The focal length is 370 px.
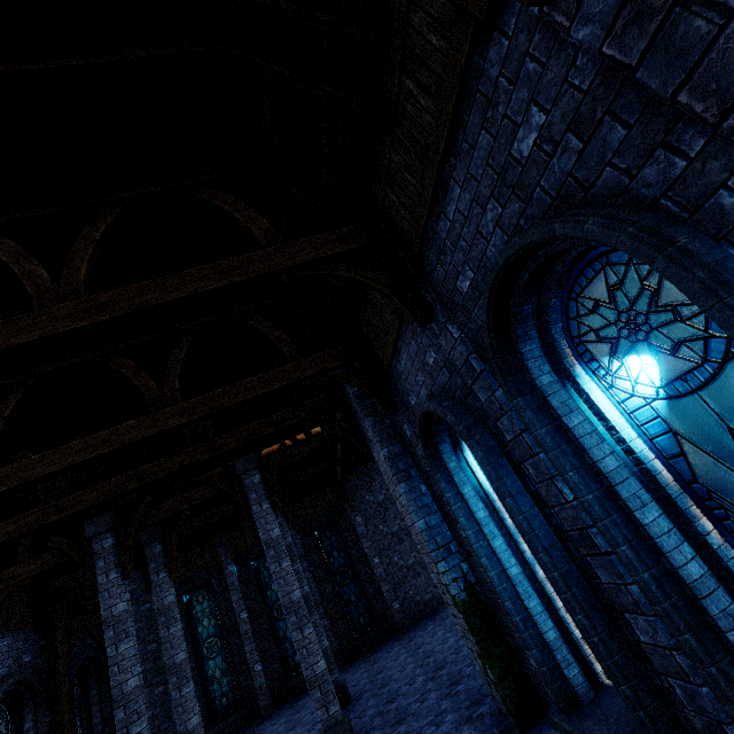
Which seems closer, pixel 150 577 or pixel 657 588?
pixel 657 588

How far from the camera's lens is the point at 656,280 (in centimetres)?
247

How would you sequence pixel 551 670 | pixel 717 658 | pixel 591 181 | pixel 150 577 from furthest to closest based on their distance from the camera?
pixel 150 577, pixel 551 670, pixel 717 658, pixel 591 181

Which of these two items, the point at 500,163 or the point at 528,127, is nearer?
the point at 528,127

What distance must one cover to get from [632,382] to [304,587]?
12453 mm

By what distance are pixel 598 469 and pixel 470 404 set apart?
1.76 metres

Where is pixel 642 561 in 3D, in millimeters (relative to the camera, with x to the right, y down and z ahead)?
(2021, 1425, 2689)

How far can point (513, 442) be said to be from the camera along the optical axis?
3.88 meters

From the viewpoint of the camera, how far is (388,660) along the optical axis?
13000 millimetres

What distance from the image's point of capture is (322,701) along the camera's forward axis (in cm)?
849

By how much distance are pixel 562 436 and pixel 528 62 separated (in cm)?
272

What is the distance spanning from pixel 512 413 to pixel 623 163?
2337mm

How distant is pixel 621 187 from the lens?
6.87 ft

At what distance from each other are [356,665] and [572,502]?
50.7 feet

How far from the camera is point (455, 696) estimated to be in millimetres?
7977

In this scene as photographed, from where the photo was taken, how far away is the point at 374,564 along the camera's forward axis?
55.2ft

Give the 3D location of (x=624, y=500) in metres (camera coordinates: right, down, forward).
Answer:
(1.96, 1.02, 2.80)

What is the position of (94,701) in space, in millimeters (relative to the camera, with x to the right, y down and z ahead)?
(-9121, 11195, 12289)

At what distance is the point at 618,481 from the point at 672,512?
491 millimetres

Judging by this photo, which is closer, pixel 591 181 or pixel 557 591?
pixel 591 181

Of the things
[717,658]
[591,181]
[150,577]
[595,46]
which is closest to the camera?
[595,46]

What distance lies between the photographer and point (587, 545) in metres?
3.37

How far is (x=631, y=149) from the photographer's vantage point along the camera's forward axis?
1980 mm
